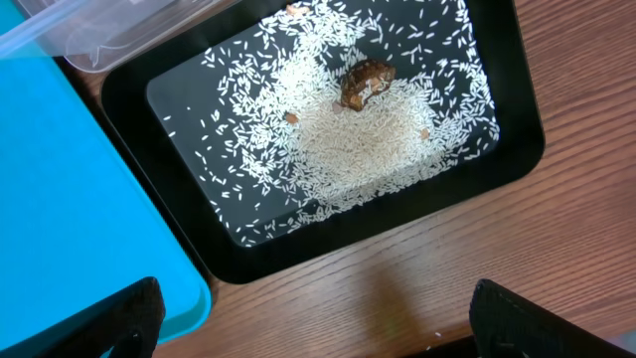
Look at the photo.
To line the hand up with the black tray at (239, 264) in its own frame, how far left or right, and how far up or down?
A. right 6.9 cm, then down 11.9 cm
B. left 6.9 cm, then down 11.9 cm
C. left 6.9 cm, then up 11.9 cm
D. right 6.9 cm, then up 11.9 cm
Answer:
B
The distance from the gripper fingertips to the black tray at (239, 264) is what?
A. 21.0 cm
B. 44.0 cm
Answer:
A
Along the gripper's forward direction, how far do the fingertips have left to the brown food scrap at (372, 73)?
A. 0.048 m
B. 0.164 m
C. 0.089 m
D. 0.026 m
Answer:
B
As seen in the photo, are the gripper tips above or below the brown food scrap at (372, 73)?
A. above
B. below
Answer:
B
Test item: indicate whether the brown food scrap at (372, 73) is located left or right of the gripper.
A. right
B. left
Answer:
A
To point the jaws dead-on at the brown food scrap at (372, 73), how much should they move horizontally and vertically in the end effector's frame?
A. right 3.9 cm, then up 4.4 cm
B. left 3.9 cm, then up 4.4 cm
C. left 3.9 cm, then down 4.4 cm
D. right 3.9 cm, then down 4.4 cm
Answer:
A
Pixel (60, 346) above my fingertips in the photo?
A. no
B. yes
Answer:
A
